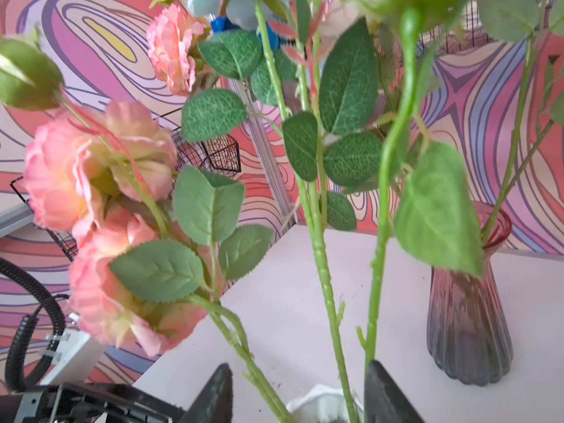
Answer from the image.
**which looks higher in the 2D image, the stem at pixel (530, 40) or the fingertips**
In the 2D image, the stem at pixel (530, 40) appears higher than the fingertips.

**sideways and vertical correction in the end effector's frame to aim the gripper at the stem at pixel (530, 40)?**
It's 201 mm to the right and 107 mm up.

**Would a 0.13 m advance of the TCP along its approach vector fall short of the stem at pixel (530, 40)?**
yep

